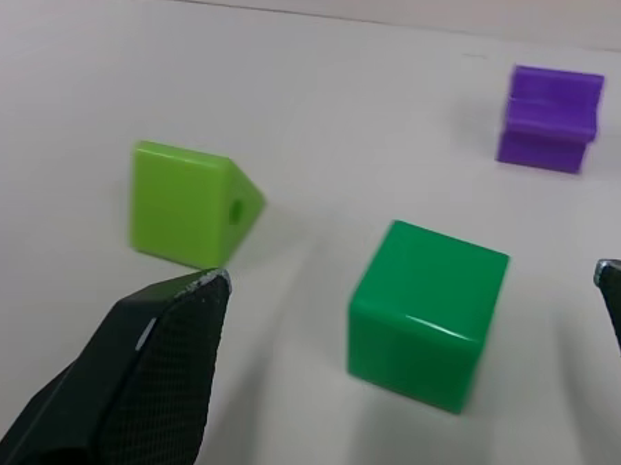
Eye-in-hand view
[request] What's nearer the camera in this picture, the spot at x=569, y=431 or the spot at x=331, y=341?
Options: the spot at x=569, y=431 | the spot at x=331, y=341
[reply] the spot at x=569, y=431
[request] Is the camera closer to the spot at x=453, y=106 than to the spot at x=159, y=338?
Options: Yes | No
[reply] No
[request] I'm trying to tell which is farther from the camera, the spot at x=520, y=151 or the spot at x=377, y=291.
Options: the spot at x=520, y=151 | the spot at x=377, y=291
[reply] the spot at x=520, y=151
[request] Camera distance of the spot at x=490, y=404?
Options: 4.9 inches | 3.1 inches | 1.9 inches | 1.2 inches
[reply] 4.9 inches
